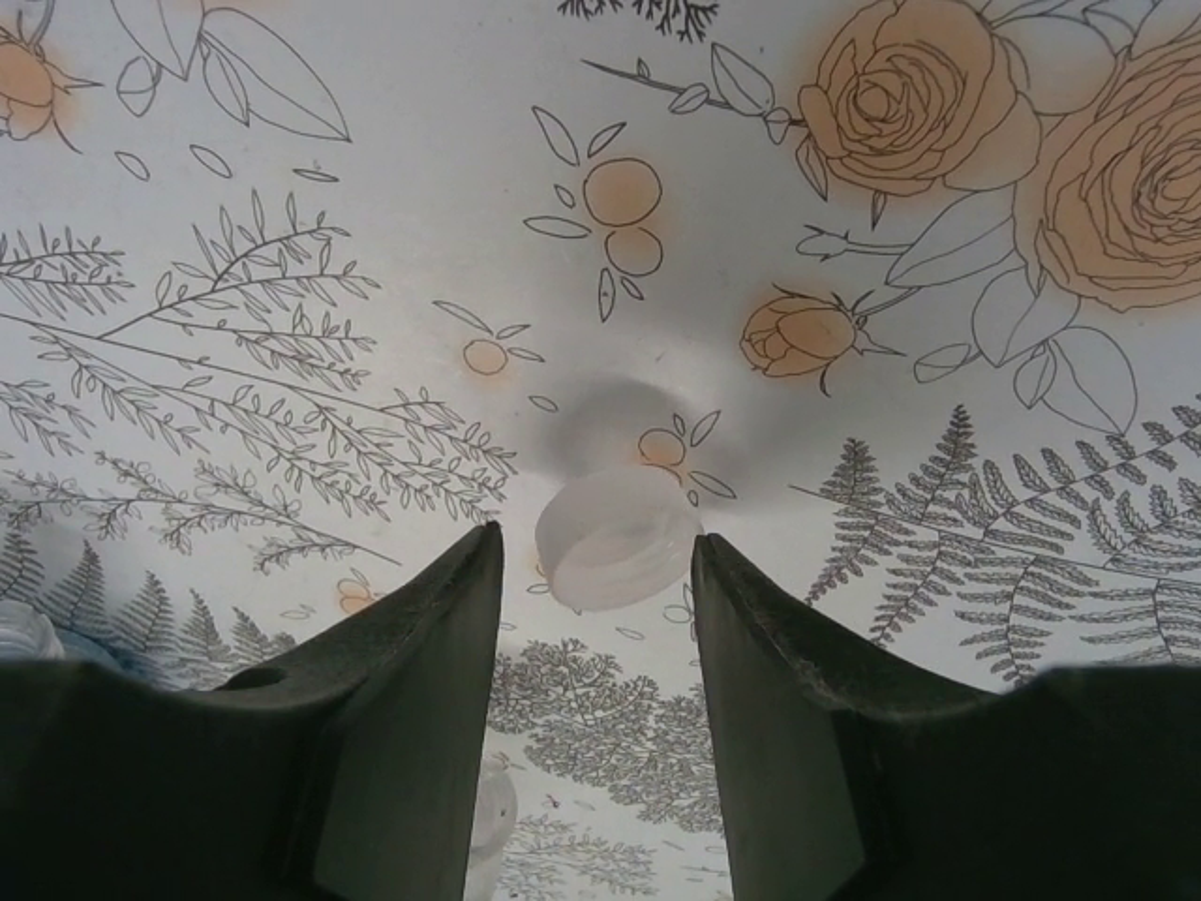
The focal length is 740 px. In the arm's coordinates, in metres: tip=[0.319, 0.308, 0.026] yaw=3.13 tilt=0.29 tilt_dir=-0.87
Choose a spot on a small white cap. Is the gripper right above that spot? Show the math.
Small white cap: at (614, 535)
Going straight down, the gripper lands at: (595, 542)
Error right in the image: about 0.004 m
Error up in the image: about 0.003 m
Image right, in the arm's axes = (cos(yaw), sin(yaw)) = (cos(3.13), sin(3.13)) = (-1.000, 0.012)
Image up, in the arm's axes = (-sin(yaw), cos(yaw)) = (-0.012, -1.000)
Move = error right * image right + error up * image up = 0.004 * (-1.000, 0.012) + 0.003 * (-0.012, -1.000) = (-0.004, -0.003) m
Goal = tip + move = (0.319, 0.308) + (-0.004, -0.003) = (0.315, 0.305) m
Distance to move = sqrt((-0.004)^2 + (-0.003)^2) = 0.005 m
Lined up (within 0.02 m)? 0.005 < 0.02, so yes
